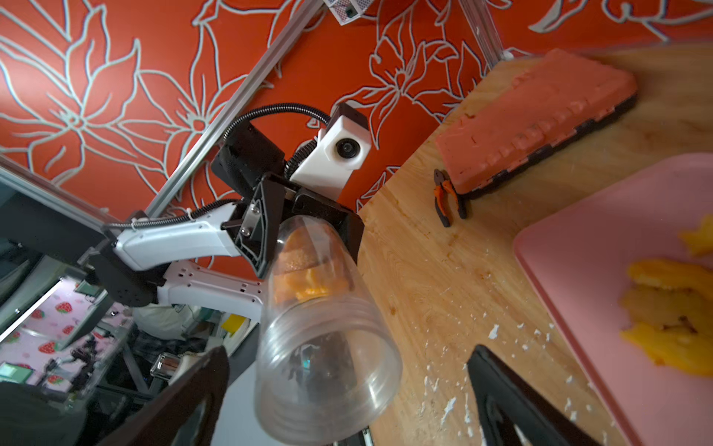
- end effector tip to the pink tray at 575,251 distance (centimetres): 36.5
